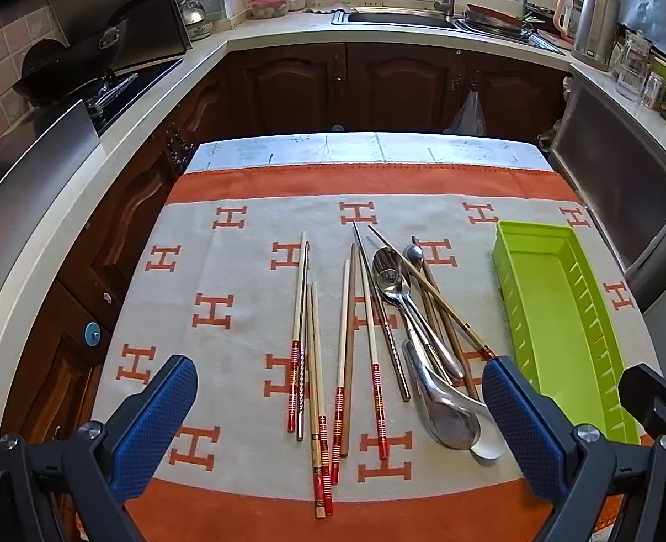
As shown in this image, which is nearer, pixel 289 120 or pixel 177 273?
pixel 177 273

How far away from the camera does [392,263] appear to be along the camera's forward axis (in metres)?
0.37

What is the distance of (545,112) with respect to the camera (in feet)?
2.93

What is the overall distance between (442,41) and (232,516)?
1.09 m

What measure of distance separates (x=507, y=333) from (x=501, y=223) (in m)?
0.13

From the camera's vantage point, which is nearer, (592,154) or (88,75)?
(88,75)

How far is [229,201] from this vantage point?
1.547ft

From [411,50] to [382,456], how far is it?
3.222 ft

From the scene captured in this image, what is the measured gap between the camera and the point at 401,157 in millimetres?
528

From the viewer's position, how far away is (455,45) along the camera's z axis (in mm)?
772

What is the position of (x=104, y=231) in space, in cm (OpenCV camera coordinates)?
(-36.0, -6.0, 44.5)

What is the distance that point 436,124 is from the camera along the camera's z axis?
995mm

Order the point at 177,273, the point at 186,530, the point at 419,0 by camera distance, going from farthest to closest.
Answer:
1. the point at 419,0
2. the point at 177,273
3. the point at 186,530

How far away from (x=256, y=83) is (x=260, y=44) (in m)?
0.13

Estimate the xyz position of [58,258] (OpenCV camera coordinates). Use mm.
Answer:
(-348, -13, 327)

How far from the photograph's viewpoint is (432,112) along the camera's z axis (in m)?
0.96

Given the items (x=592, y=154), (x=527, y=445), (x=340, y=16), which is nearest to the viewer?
(x=527, y=445)

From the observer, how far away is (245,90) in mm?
929

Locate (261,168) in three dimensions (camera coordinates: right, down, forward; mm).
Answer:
(-113, -161, 513)

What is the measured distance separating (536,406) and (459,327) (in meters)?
0.27

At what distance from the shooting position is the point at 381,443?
0.27 meters

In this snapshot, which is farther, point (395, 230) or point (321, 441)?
point (395, 230)

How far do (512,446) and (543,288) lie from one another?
1.123 feet
